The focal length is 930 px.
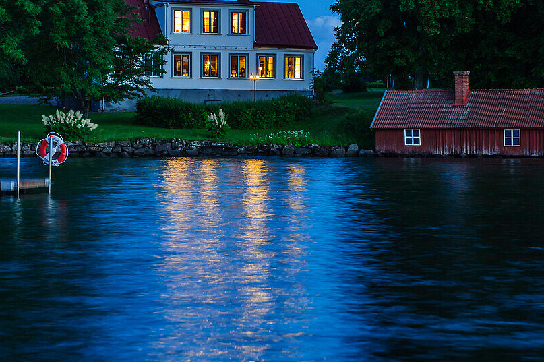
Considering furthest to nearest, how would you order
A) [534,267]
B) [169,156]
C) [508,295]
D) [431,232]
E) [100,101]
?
[100,101] → [169,156] → [431,232] → [534,267] → [508,295]

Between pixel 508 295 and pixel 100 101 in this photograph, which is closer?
pixel 508 295

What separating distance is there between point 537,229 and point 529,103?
41314 millimetres

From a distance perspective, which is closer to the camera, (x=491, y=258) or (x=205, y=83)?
(x=491, y=258)

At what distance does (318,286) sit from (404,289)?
1181 millimetres

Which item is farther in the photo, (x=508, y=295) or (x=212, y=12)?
(x=212, y=12)

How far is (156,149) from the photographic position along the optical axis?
193ft

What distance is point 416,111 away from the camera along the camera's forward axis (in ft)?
204

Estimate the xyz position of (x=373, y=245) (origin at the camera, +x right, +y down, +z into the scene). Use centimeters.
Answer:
(190, 121, 1720)

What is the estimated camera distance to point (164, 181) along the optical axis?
35.6m

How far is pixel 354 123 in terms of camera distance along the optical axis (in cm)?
6582

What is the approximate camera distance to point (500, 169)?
4450 centimetres

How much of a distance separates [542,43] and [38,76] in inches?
1330

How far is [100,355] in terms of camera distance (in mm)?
9070

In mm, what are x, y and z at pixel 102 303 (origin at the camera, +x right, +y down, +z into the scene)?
(-2130, 1537, 11750)

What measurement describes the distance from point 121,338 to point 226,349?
3.99 feet

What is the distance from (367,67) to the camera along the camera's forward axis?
70126 millimetres

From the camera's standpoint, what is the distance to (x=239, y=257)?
15.6 metres

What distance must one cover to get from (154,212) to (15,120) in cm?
5107

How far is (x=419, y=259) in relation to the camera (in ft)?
51.0

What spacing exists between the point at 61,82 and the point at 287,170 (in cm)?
2315

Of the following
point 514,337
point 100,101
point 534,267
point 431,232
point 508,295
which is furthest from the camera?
point 100,101

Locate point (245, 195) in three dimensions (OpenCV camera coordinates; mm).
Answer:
(-830, 436, 28593)
